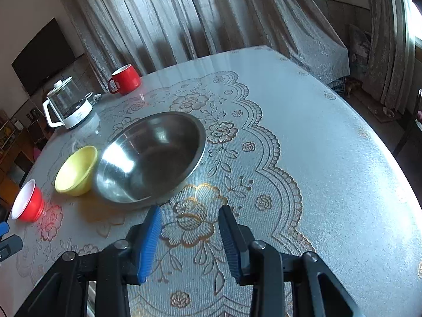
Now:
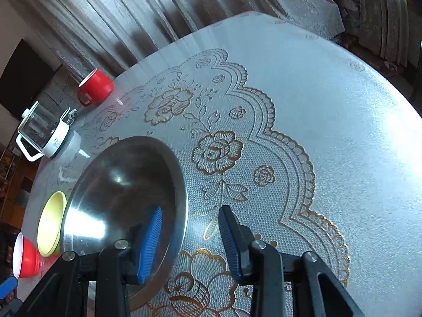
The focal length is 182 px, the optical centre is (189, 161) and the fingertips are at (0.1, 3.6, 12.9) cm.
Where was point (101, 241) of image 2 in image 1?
[128, 177]
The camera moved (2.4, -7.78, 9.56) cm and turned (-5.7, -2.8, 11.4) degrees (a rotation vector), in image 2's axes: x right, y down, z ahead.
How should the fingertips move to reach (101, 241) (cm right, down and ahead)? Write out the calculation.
Match in image 1: (128, 177)
Lens distortion: too large to triangulate
Depth: about 18.4 cm
Right of the camera: about -10.5 cm
Down from the camera: about 9.5 cm
From the fingertips = (right, down, depth) - fingertips = (-10.5, 9.5, 18.4) - (0.1, 3.6, 12.9) = (-10.6, 5.9, 5.5) cm
Between the fingers? no
